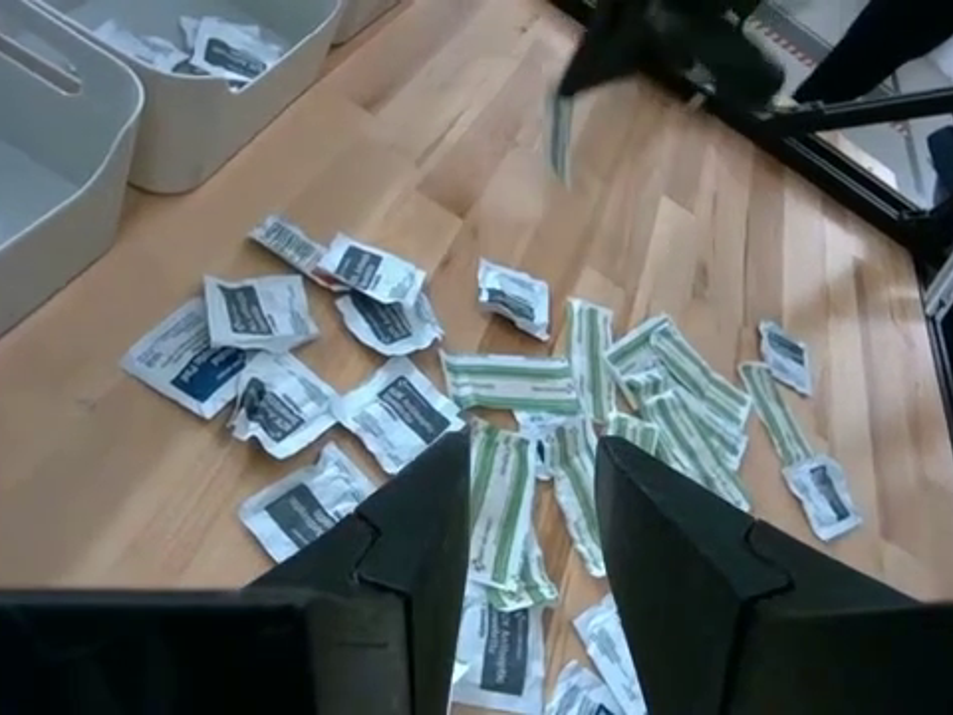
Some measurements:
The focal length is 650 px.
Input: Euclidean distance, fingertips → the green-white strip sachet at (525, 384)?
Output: 10.2 inches
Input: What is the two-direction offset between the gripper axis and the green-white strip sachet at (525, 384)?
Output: right by 0.5 inches and down by 3.2 inches
